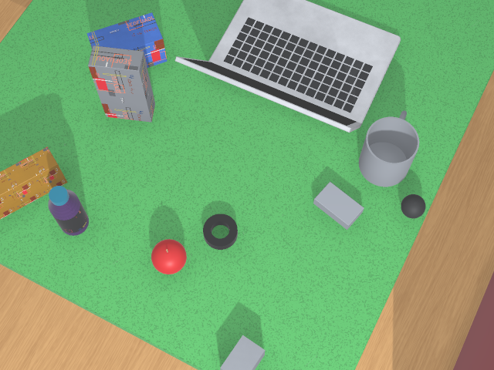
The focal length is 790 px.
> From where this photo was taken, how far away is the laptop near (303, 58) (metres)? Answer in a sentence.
The laptop near (303, 58) has a depth from the camera of 1.51 m.
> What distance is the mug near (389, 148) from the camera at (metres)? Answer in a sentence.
Seen from the camera, the mug near (389, 148) lies at a depth of 1.44 m.
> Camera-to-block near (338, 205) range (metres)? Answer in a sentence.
Along the camera's viewing axis, the block near (338, 205) is 1.38 m out.
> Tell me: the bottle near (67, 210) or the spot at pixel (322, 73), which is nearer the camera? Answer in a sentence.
In the depth comparison of the bottle near (67, 210) and the spot at pixel (322, 73), the closer one is the bottle near (67, 210).
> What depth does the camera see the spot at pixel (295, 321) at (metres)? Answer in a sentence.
The spot at pixel (295, 321) sits 1.32 m from the camera.
